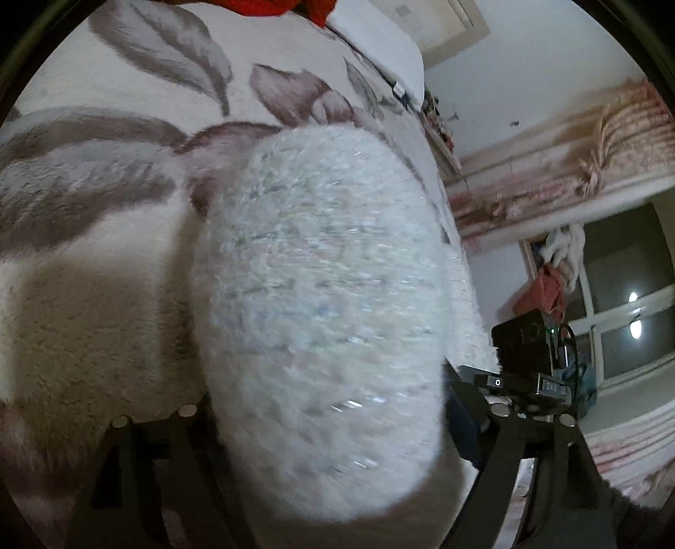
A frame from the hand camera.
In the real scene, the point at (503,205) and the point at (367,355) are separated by 1.506 m, point to point.
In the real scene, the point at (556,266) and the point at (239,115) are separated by 1.793 m, point to point.
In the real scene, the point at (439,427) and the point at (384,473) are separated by 0.029 m, point to point.
